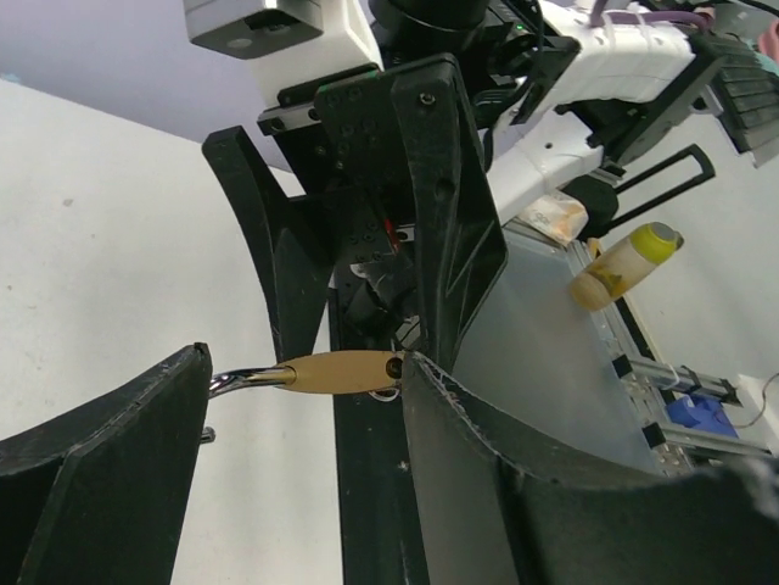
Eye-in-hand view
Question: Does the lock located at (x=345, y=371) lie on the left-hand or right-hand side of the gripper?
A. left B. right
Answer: B

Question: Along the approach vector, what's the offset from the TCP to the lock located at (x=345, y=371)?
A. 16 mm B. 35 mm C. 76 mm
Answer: B

